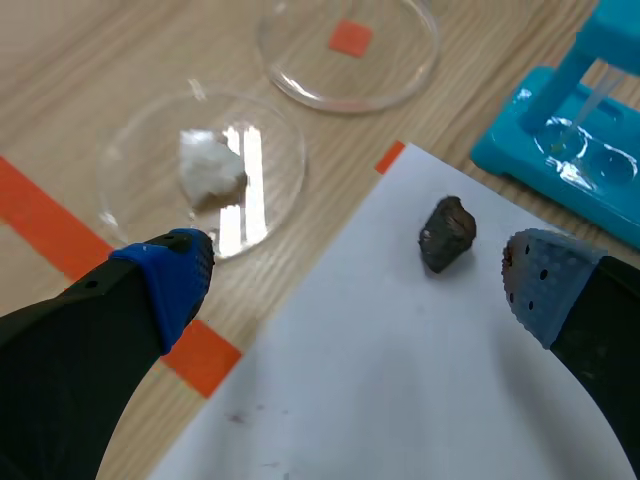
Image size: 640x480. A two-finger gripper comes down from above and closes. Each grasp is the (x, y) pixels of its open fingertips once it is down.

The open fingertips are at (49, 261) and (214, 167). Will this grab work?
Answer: No

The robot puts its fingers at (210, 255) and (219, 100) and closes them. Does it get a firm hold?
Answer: Yes

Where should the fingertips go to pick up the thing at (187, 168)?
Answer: [[159, 176], [270, 163]]

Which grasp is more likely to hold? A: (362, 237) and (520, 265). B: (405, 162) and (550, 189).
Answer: A

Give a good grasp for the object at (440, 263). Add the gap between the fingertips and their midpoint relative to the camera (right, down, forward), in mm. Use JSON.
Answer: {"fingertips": [[397, 215], [488, 272]], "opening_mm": 41, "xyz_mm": [47, -2, 155]}

